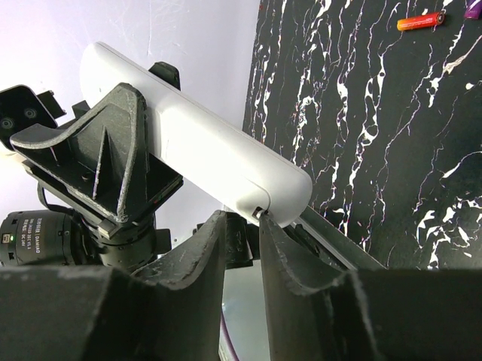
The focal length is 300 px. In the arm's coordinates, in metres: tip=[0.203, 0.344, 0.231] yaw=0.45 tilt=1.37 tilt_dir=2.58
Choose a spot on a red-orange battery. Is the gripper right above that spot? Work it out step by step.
Red-orange battery: at (420, 22)
Spot straight below the gripper: (244, 221)
Gap right in the picture ~ -0.039 m (as if seen from straight overhead; perspective puts the point's pixel right of the landing spot)
Gap up in the picture ~ 0.182 m
Picture right, in the arm's axes = (cos(yaw), sin(yaw)) = (cos(0.45), sin(0.45)) = (0.900, 0.435)
Picture up, in the arm's axes = (-sin(yaw), cos(yaw)) = (-0.435, 0.900)
Move = gap right * picture right + gap up * picture up = -0.039 * (0.900, 0.435) + 0.182 * (-0.435, 0.900) = (-0.114, 0.147) m
New position = tip + move = (0.203, 0.344) + (-0.114, 0.147) = (0.089, 0.491) m
Distance to move = sqrt((-0.114)**2 + 0.147**2) = 0.186 m
Lined up (within 0.02 m)? 0.186 >= 0.02, so no
